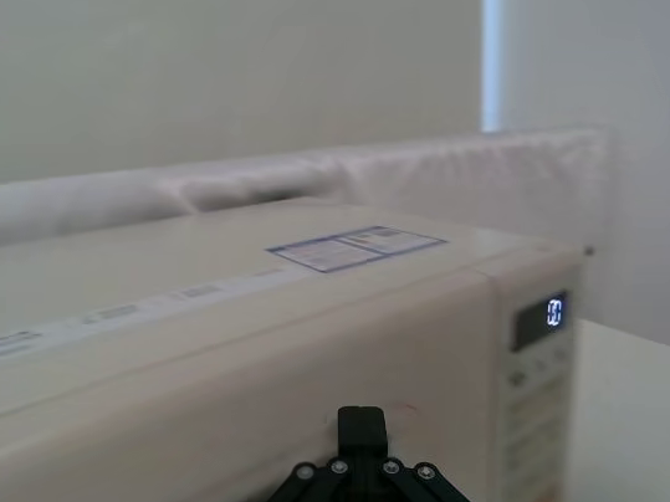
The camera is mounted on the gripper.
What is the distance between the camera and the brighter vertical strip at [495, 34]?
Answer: The brighter vertical strip at [495, 34] sits about 88 cm away.
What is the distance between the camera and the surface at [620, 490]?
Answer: The surface at [620, 490] sits about 43 cm away.
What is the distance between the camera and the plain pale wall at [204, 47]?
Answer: The plain pale wall at [204, 47] sits about 56 cm away.
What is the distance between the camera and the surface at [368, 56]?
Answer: The surface at [368, 56] sits about 71 cm away.
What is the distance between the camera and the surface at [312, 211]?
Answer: The surface at [312, 211] sits about 42 cm away.
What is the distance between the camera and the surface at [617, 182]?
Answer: The surface at [617, 182] sits about 81 cm away.
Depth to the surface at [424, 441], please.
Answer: Around 22 cm.
